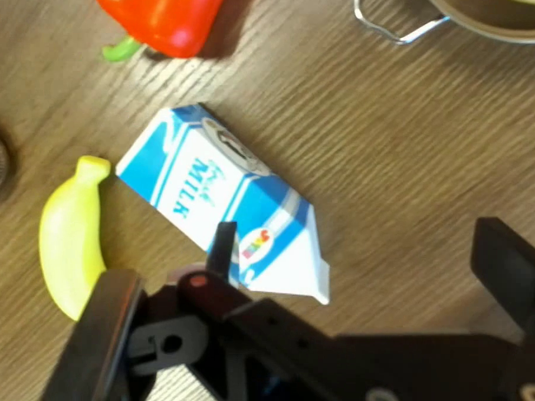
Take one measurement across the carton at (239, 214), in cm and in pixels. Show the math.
Physical size: about 11.1 cm
Edge pixels: (144, 129), (329, 295)
Apparent size = sqrt((329 - 144)^2 + (295 - 129)^2) = 249 px
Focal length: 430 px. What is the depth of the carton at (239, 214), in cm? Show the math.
Distance from the camera = focal length * physical size / apparent size = 430 * 11.1 / 249 = 19.2 cm
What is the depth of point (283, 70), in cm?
20.8
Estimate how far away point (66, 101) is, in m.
0.230
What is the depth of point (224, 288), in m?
0.113
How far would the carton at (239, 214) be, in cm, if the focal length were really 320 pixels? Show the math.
Distance from the camera = focal length * physical size / apparent size = 320 * 11.1 / 249 = 14.3 cm
